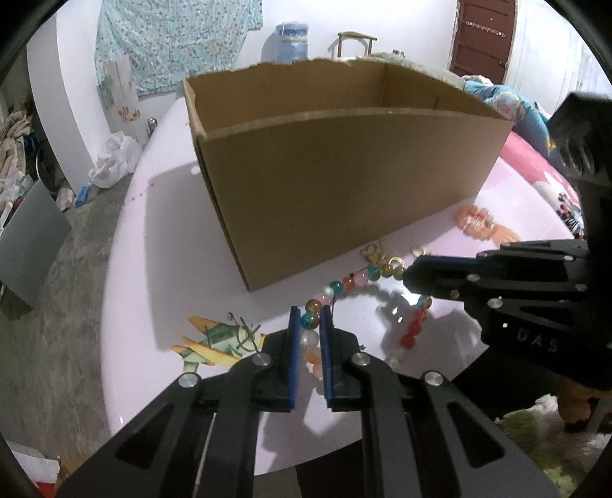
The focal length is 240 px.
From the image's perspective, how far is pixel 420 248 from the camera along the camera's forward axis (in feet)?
0.603

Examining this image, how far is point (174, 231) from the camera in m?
0.189

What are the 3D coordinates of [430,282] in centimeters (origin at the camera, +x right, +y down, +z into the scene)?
(7.3, 1.4, 12.5)

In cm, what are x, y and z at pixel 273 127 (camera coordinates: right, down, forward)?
(-1.2, -4.7, 7.6)

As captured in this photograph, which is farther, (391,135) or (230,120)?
(230,120)

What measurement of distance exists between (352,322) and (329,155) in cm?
10.2

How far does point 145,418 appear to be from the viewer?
4.4cm

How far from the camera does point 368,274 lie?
0.528 feet

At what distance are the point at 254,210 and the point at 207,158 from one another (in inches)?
1.40

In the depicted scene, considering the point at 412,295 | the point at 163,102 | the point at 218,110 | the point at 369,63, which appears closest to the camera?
the point at 412,295

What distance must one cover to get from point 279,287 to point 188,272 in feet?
0.239

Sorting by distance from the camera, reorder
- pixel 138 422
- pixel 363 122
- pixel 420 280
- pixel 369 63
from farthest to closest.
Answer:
pixel 369 63
pixel 420 280
pixel 363 122
pixel 138 422

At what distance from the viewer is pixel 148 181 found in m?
0.240

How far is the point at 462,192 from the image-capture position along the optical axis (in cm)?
20.4

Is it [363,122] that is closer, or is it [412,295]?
[363,122]

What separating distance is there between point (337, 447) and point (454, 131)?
0.680 ft

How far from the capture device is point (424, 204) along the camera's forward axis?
180mm

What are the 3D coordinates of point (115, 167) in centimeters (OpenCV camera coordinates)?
(-113.4, -53.9, 97.6)

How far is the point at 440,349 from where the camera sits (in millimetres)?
134

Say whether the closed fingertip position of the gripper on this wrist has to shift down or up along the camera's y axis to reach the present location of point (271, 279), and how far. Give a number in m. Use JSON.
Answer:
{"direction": "up", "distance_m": 0.020}

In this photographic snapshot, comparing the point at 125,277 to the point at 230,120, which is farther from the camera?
the point at 230,120

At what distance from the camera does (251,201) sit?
3.90 inches

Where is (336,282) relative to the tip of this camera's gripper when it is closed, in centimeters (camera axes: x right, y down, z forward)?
(2.1, -1.9, 2.8)

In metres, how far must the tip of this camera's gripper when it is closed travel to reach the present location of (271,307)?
0.032

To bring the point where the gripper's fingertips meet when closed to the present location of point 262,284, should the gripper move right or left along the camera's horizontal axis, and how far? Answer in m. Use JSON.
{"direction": "left", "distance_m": 0.029}

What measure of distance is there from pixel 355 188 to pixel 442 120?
0.232 feet

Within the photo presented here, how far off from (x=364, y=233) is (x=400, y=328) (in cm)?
7.3
